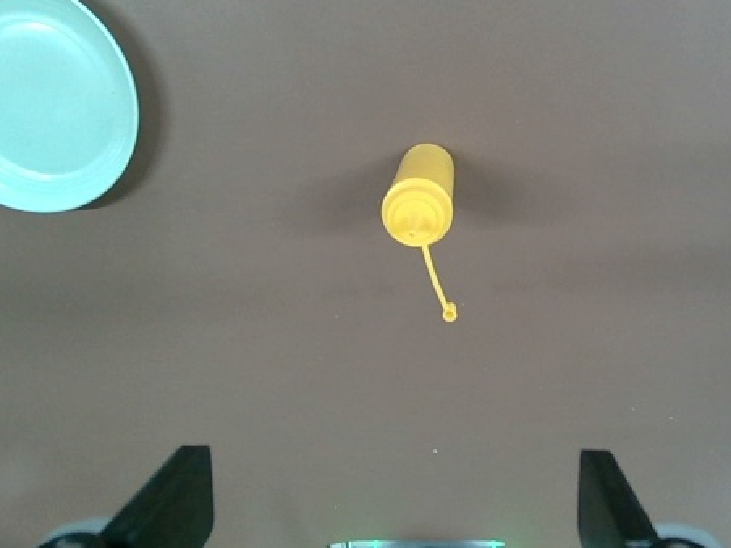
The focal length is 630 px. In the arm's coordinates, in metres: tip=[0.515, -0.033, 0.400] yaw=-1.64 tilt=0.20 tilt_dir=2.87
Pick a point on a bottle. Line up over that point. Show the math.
Bottle: at (419, 198)
Spot straight below the gripper: (437, 207)
Offset right in the image: about -0.011 m
Offset up in the image: about 0.005 m
Image right, in the arm's axes = (cos(yaw), sin(yaw)) = (cos(-1.64), sin(-1.64)) = (-0.069, -0.998)
Image up, in the arm's axes = (-sin(yaw), cos(yaw)) = (0.998, -0.069)
Move = offset right * image right + offset up * image up = -0.011 * (-0.069, -0.998) + 0.005 * (0.998, -0.069) = (0.006, 0.011) m
Target = tip + move = (0.515, -0.033) + (0.006, 0.011) = (0.521, -0.022) m
Distance to move = sqrt(0.006^2 + 0.011^2) = 0.013 m
Lined up before moving (within 0.02 m)? 0.013 < 0.02, so yes
